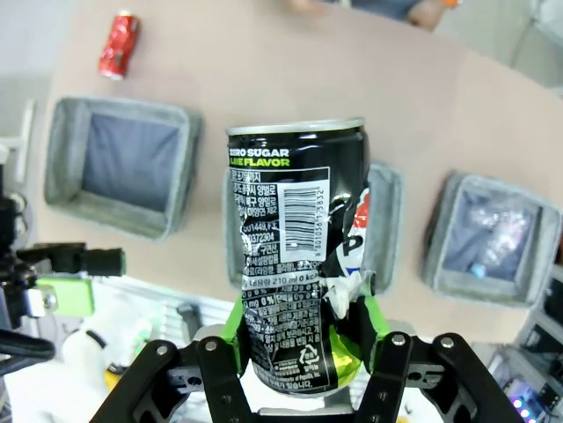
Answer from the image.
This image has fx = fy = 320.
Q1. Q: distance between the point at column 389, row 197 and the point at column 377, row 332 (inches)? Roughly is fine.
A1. 18 inches.

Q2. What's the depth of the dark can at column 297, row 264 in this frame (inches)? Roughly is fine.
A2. 4 inches.

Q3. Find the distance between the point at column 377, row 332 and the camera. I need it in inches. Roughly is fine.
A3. 4 inches.

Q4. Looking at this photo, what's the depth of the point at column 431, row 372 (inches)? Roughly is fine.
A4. 4 inches.

